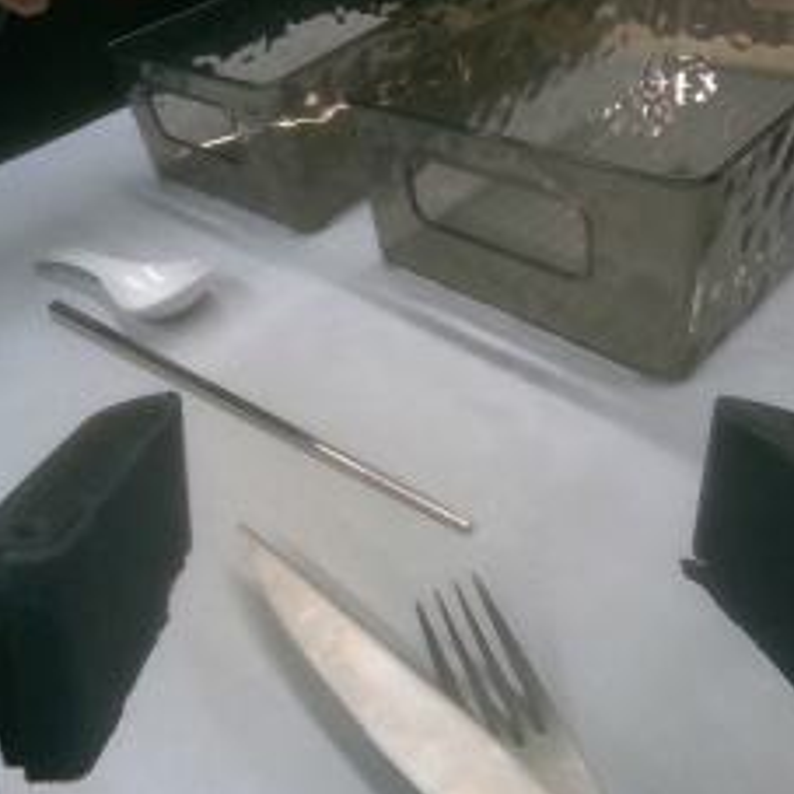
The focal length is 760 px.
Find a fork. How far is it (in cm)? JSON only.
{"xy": [515, 711], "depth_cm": 18.5}
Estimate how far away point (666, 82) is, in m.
0.428
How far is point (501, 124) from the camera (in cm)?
36.6
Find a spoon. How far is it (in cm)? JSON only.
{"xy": [148, 288], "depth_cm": 34.4}
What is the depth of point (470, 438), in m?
0.256
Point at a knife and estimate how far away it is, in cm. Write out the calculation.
Pixel: (438, 746)
Endpoints: (354, 714), (403, 663)
Apparent span = √((403 − 354)² + (714 − 663)²) = 71 px
Actual span ≈ 1.6 cm
Distance from the camera = focal length × actual span / apparent span = 760 × 1.6 / 71 = 17.1 cm
